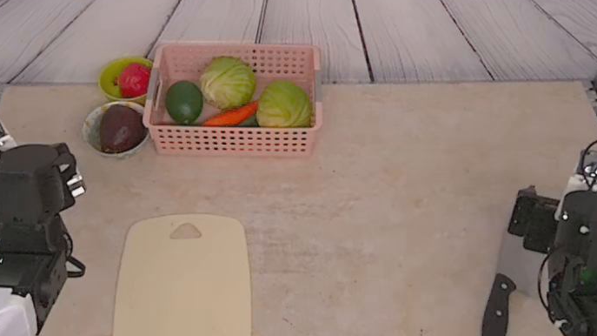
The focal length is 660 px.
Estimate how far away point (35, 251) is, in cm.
63.7
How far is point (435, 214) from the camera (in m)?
1.049
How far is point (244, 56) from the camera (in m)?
1.207
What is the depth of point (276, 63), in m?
1.215
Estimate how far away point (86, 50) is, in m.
1.205
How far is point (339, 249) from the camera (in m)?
1.016
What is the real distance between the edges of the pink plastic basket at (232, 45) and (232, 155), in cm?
22.6
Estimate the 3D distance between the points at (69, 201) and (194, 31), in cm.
49.1
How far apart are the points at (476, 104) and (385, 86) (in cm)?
17.1
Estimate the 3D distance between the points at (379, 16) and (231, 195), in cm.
40.6
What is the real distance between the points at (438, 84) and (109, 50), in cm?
62.3
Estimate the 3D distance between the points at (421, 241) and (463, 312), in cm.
12.7
